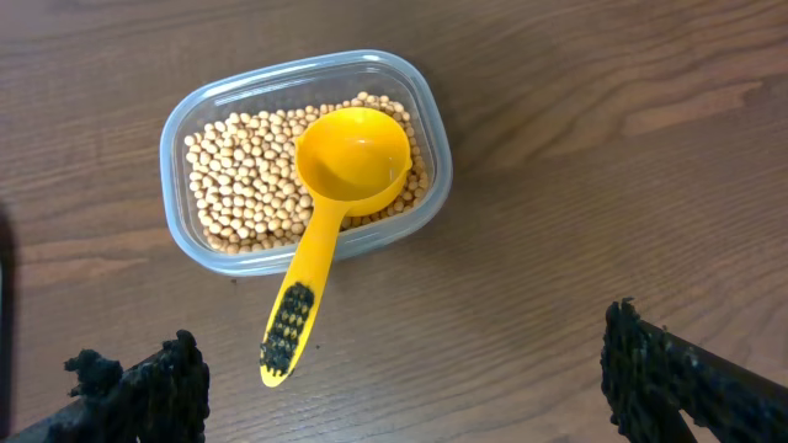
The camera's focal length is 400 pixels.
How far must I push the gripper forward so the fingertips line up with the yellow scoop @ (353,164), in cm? 16.4
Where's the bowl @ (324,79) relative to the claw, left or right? left
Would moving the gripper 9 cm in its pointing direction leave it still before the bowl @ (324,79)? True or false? true
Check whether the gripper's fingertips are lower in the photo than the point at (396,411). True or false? false
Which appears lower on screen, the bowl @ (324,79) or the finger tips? the finger tips
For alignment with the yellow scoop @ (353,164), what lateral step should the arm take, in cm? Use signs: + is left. 2.3
